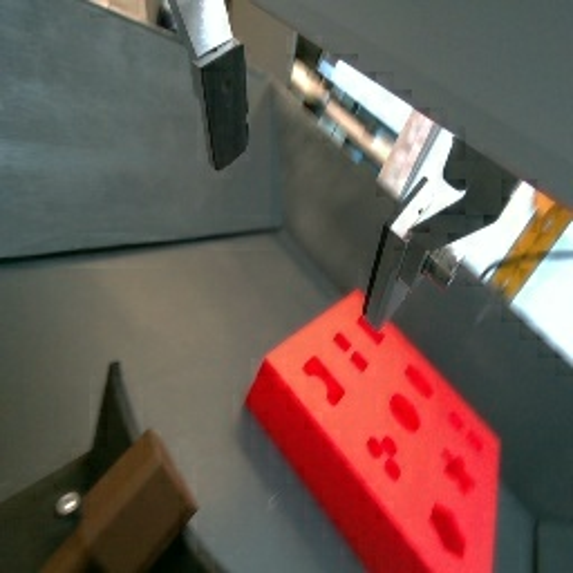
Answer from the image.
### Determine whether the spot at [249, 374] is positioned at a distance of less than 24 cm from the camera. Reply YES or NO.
NO

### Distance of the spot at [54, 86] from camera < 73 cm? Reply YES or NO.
YES

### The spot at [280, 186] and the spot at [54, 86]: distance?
36.7 cm

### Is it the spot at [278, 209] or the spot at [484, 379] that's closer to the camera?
the spot at [484, 379]

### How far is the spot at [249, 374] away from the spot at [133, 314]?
12.7 cm

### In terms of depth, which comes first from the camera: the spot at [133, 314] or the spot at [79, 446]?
the spot at [79, 446]

